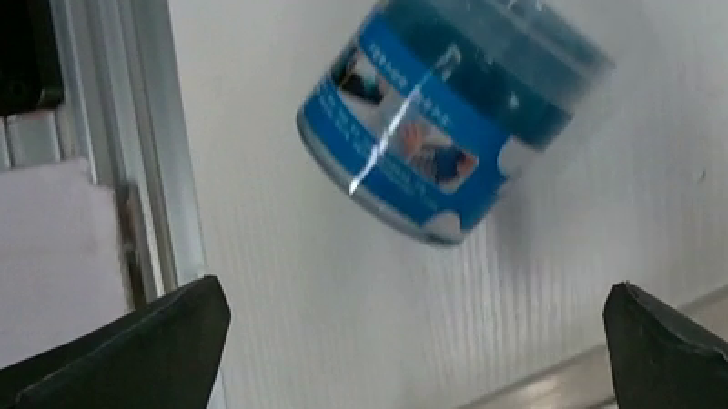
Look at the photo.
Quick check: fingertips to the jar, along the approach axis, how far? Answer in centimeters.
5.6

